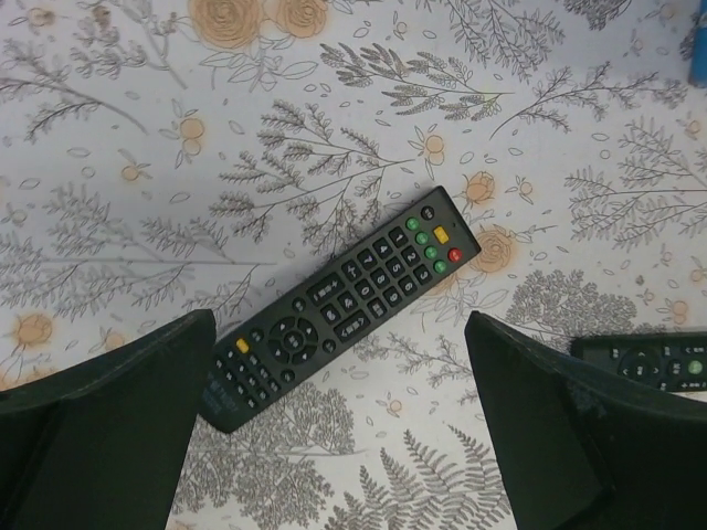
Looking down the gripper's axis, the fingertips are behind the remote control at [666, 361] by 2 inches.
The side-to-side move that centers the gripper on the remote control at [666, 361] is 8 inches to the right.
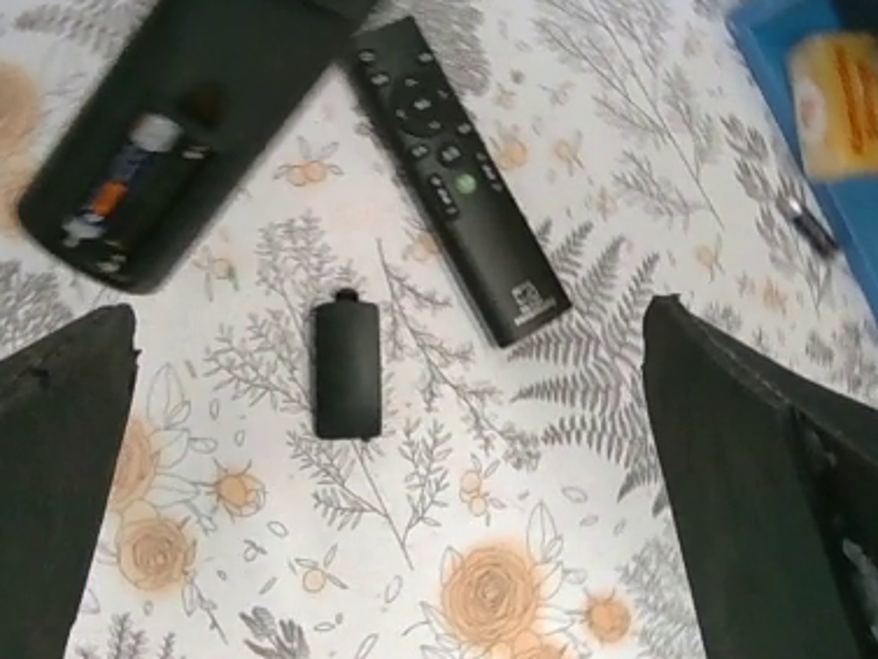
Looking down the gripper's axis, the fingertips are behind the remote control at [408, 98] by 8 inches.
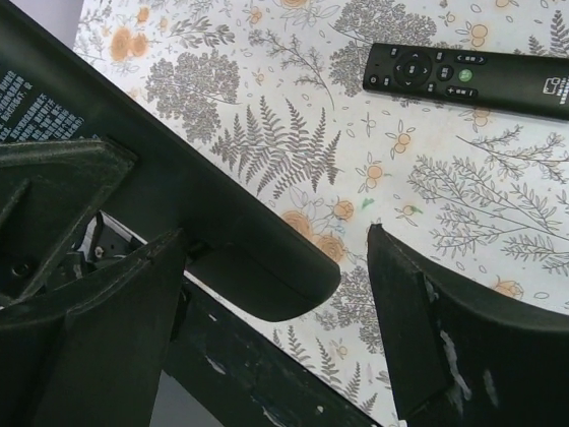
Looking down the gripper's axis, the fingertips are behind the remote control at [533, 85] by 6 inches.
